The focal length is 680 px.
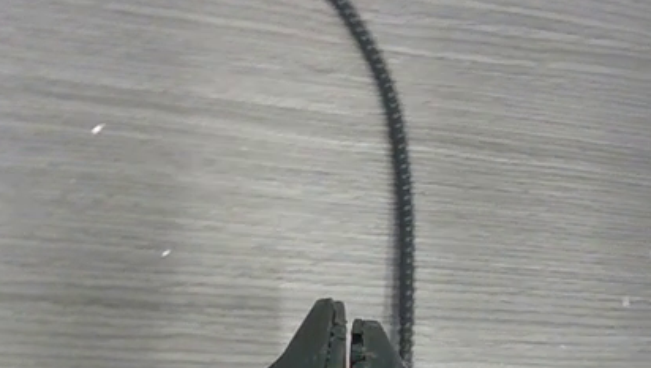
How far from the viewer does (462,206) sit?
0.820 ft

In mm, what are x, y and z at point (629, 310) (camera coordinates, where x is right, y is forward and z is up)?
(120, 258, -49)

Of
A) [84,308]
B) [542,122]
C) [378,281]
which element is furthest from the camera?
[542,122]

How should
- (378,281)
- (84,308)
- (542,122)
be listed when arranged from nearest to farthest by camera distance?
(84,308), (378,281), (542,122)

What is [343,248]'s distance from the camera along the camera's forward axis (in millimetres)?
239

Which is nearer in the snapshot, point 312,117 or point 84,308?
point 84,308

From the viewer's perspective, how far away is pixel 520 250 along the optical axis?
0.252m

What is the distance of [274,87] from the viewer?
24.2 cm

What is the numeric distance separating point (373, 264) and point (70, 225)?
0.101 meters

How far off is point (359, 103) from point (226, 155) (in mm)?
51

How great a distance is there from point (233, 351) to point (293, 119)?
82 mm

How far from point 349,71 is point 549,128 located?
80 mm

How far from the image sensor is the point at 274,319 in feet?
0.757

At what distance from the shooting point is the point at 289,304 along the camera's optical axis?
23.2 cm

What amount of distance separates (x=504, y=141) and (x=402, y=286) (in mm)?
68

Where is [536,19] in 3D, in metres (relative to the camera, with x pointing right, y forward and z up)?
(0.082, 0.266, 0.063)

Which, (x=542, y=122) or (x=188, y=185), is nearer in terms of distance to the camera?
(x=188, y=185)

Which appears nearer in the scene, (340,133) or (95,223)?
(95,223)

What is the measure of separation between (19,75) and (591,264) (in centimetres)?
21.3

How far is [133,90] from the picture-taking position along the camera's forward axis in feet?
0.762

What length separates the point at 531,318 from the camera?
249 millimetres

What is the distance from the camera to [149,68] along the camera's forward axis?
0.234 meters

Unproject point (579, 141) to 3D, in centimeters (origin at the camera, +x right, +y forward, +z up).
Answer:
(9.9, 26.3, 1.7)
